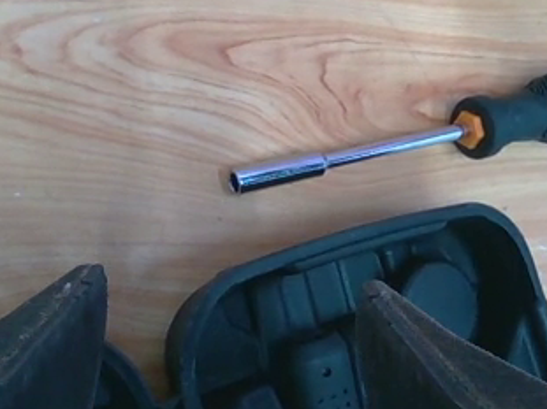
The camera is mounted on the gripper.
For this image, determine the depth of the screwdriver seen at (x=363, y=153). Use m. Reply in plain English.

Maybe 0.251 m.

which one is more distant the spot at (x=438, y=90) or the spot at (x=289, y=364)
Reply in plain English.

Farther: the spot at (x=438, y=90)

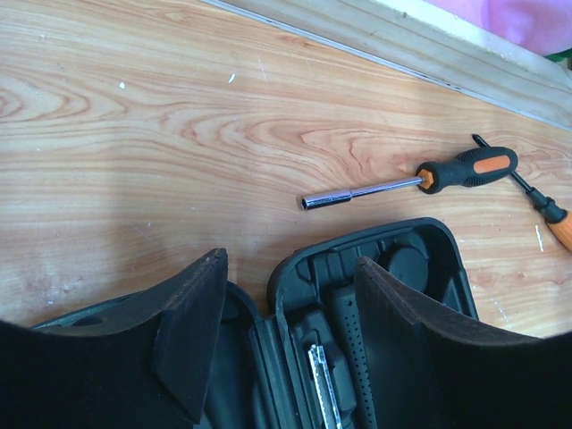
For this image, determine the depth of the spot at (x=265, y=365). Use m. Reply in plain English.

Maybe 0.181 m.

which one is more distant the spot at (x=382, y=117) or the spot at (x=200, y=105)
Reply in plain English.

Farther: the spot at (x=382, y=117)

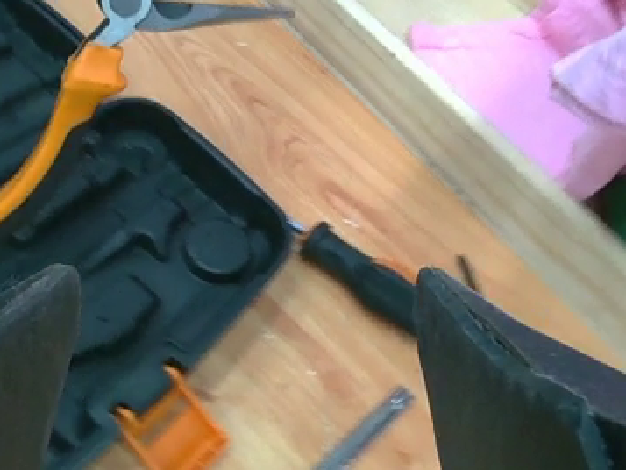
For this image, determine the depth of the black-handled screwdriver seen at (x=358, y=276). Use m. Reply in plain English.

Maybe 0.383 m.

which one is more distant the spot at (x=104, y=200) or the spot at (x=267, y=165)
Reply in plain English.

Farther: the spot at (x=267, y=165)

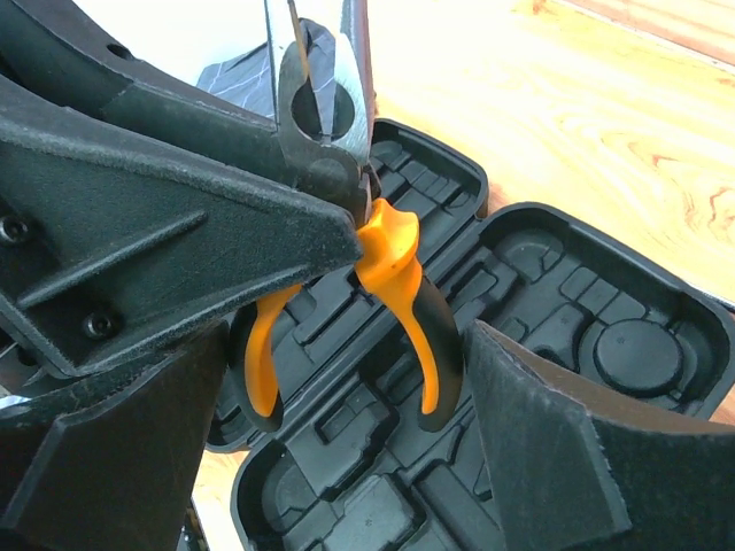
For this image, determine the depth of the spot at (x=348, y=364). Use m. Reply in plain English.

Maybe 0.264 m.

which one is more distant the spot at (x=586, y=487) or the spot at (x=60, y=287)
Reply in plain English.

Farther: the spot at (x=60, y=287)

